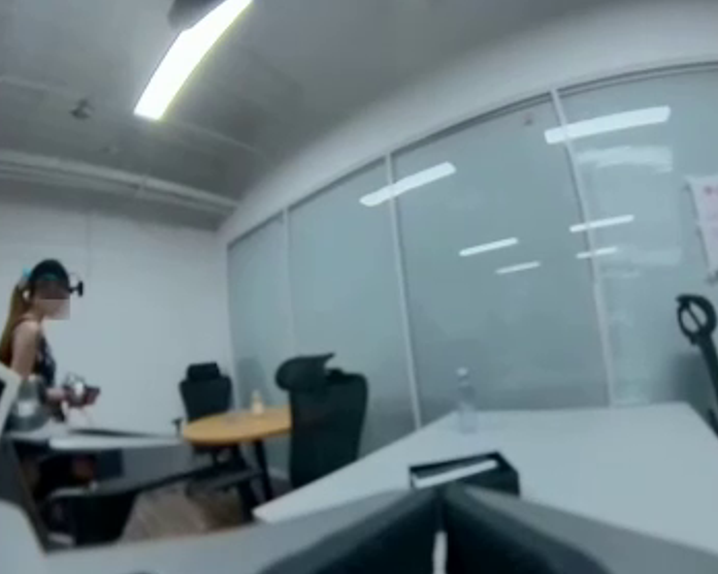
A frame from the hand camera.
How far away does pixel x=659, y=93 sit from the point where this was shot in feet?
3.3 ft, roughly.
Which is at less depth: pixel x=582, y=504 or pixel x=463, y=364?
Pixel x=582, y=504 is in front.
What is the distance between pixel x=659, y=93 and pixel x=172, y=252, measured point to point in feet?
My estimate is 13.7 ft.
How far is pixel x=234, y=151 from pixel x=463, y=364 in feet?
Straight line: 11.4 ft.
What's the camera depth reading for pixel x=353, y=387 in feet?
The depth is 3.7 ft.
